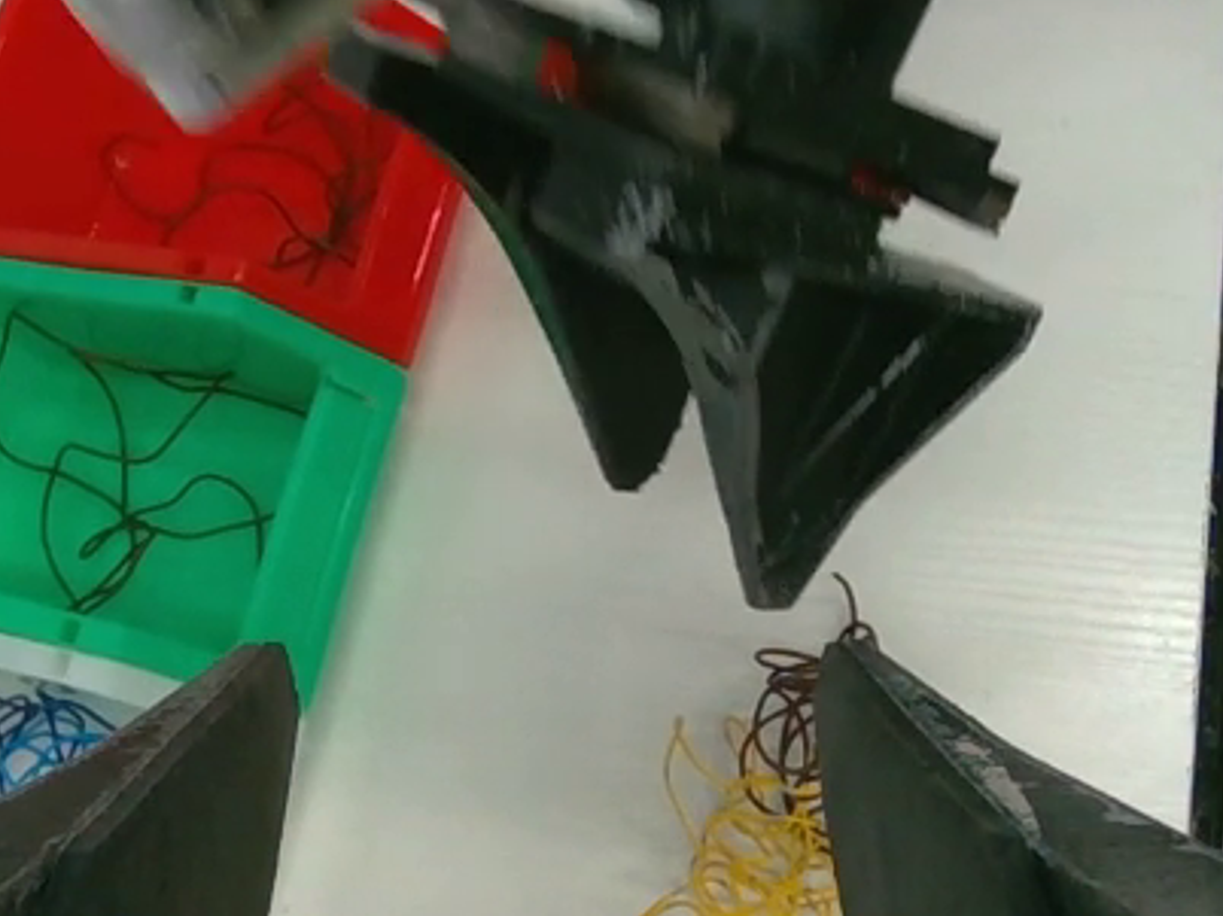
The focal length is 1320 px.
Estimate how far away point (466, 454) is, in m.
0.464
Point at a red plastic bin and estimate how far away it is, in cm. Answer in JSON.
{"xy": [293, 208], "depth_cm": 51.2}
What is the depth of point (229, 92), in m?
0.164
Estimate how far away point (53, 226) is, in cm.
50.9
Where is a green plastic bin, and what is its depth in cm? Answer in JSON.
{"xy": [95, 461], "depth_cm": 49.9}
